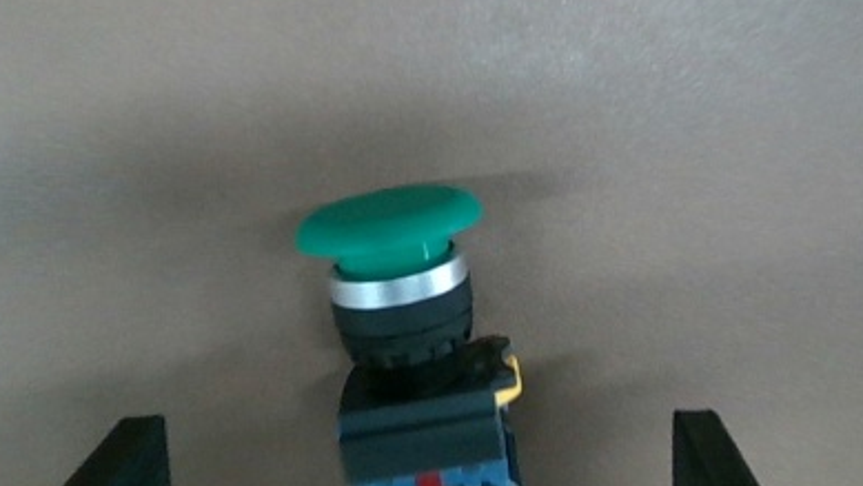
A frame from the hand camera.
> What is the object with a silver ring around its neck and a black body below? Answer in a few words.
A mushroom-head push button switch
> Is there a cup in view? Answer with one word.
No
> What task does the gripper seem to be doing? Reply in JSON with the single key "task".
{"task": "reaching toward or lining up with a push-button switch, perhaps to grasp it"}
